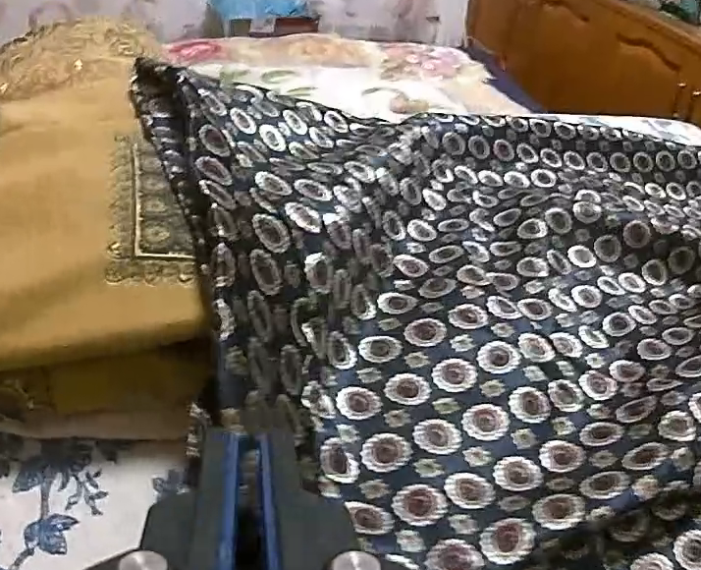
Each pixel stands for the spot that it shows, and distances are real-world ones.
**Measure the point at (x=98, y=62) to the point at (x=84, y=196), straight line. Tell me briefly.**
151 mm or so.

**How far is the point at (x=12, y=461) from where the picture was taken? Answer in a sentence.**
The point at (x=12, y=461) sits about 178 mm away.

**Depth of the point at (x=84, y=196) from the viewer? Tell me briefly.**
205 mm, roughly.

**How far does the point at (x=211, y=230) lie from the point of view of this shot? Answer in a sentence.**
It's roughly 193 mm from the lens.

